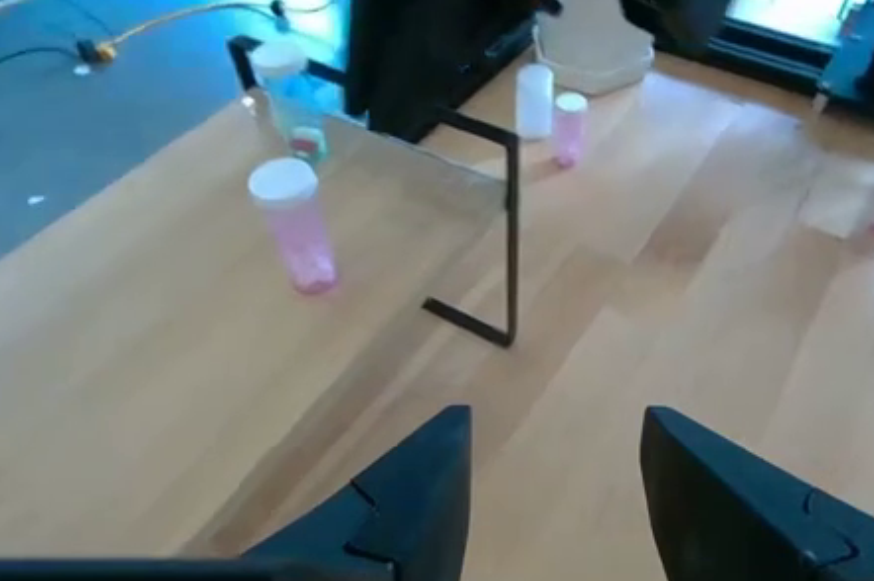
To fit around the pink bottle at (x=283, y=178), the fingers should spread 2 centimetres.
Between the pink bottle at (x=283, y=178) and the white cap at (x=279, y=58), the one lying at greater depth is the white cap.
Tip to tip, the pink bottle at (x=283, y=178) measures about 7 centimetres.
Measured point to point, the white cap at (x=279, y=58) and the pink bottle at (x=283, y=178) are 10 centimetres apart.
